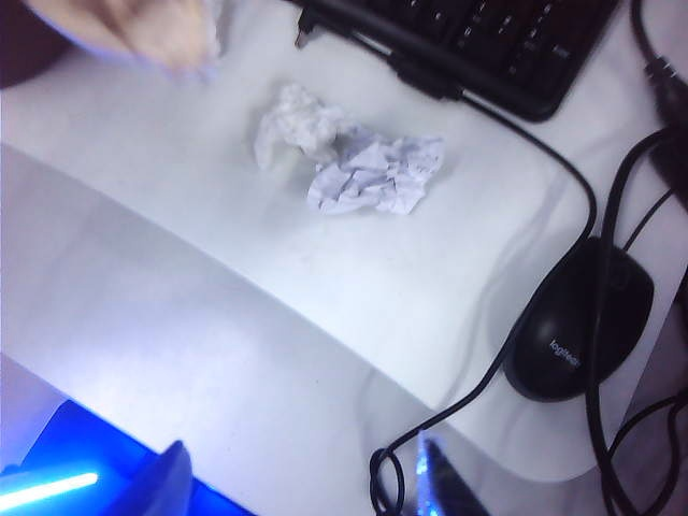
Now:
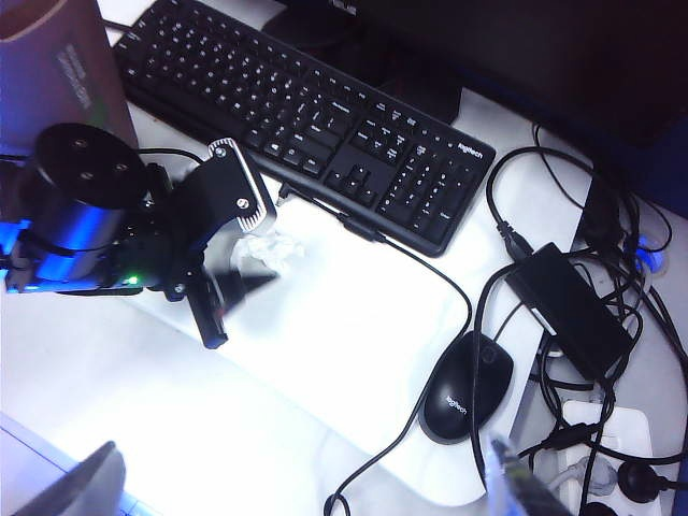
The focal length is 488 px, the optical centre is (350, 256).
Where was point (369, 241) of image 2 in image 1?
[437, 99]
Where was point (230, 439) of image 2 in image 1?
[248, 371]
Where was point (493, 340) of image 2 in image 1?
[623, 250]
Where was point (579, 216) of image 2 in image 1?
out of view
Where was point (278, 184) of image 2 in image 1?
[298, 10]
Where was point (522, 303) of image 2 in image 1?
[672, 192]
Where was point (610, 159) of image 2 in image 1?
out of view
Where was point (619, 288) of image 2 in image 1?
out of view
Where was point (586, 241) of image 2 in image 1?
out of view
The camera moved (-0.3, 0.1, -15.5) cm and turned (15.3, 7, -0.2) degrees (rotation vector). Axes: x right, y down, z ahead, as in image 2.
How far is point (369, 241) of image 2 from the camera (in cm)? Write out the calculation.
In image 1: (437, 99)
Lens distortion: small
With the camera's turn undone = (437, 99) rotated by (-15.3, -7, 0.2) degrees = (374, 236)
Parallax in x = 374 − 369 = 5 px, too small to triangulate
Estimated depth ≈ 51.9 cm
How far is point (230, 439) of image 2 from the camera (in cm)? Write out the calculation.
In image 1: (248, 371)
Lens distortion: small
With the camera's turn undone = (248, 371) rotated by (-15.3, -7, 0.2) degrees = (168, 529)
Parallax in y = 529 − 439 = 90 px
Pixels from centre = 529 − 256 = 273 px
Depth = (focal length × move down − pixels from centre × move ahead) ÷ parallax = (488 × 0.1 − 273 × (-15.5)) ÷ 90 = (48.8 − (-4231.5)) ÷ 90 = 4280.3 ÷ 90 = 47.6 cm
